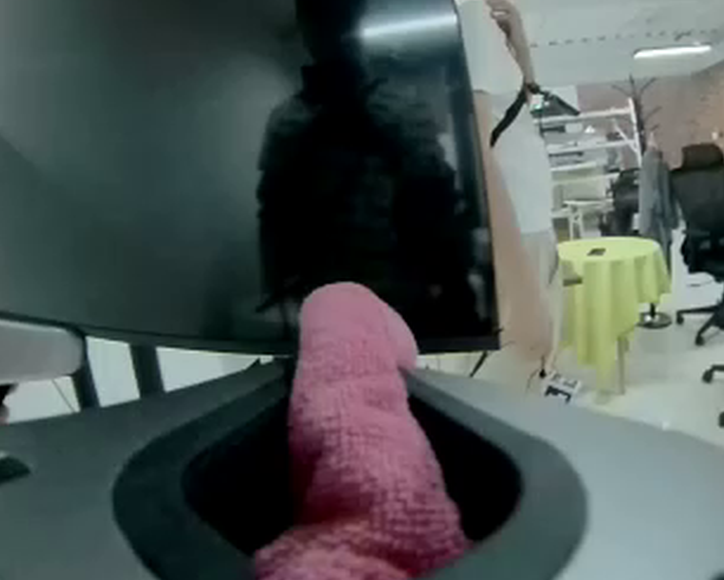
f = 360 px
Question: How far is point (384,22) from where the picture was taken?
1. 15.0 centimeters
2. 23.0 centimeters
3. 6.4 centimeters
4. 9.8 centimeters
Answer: 2.

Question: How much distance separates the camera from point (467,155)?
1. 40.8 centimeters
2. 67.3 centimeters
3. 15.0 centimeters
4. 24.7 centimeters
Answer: 4.

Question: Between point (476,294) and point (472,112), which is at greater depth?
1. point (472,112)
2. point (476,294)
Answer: 2.

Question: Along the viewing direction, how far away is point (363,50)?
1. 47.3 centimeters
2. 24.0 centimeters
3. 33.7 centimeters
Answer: 2.

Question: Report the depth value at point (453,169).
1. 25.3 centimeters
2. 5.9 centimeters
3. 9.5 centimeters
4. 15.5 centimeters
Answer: 1.

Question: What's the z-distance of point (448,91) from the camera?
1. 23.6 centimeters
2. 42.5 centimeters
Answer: 1.

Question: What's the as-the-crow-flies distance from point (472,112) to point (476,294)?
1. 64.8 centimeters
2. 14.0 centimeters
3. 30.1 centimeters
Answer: 2.

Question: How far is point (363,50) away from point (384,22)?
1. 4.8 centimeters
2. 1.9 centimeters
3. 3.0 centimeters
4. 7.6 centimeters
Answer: 3.

